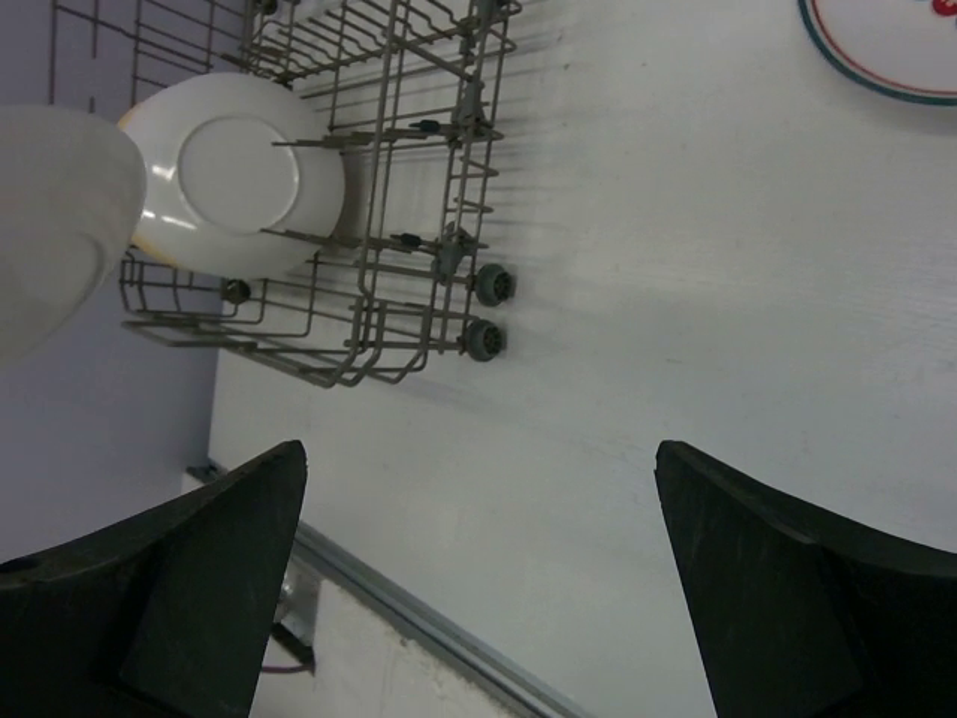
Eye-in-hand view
### I need to line up with the round white plate @ x=894, y=45. How far sideways? Give it in mm. A rough figure will do. Count left as positive.
-225

### How far forward must the end effector still travel before its fingertips come level with the round white plate @ x=894, y=45? Give it in mm. A rough figure will do.
253

